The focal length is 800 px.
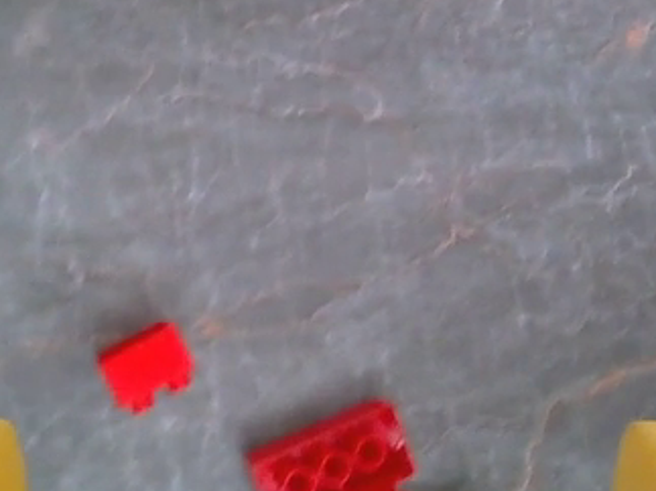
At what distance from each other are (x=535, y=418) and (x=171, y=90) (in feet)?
0.746

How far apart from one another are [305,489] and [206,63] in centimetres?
18.4

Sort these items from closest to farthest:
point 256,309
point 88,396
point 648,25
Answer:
point 88,396 < point 256,309 < point 648,25

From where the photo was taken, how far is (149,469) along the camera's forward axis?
1.093 ft

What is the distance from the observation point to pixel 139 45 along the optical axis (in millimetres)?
339

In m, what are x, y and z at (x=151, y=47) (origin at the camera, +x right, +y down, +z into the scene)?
(-0.077, -0.087, 0.340)

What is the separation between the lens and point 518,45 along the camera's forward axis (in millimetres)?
398

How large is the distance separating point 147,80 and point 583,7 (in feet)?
0.756

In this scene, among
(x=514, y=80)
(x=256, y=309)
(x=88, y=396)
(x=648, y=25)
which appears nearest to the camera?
(x=88, y=396)

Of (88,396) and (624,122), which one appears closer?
(88,396)

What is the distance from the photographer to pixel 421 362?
372 mm

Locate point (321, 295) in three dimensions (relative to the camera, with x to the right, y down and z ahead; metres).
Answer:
(-0.003, 0.021, 0.359)

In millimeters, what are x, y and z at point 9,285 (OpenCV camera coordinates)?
(-128, 16, 319)

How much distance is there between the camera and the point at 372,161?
37.0 cm

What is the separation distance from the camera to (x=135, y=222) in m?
0.335

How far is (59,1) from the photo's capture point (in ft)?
1.080

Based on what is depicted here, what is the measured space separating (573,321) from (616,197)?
0.068 m

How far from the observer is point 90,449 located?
0.326 metres

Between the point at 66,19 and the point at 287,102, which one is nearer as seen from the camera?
the point at 66,19

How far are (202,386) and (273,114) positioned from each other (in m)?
0.122

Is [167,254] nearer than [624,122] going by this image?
Yes

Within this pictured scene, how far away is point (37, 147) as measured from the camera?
0.324 metres

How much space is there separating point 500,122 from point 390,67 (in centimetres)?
6.2
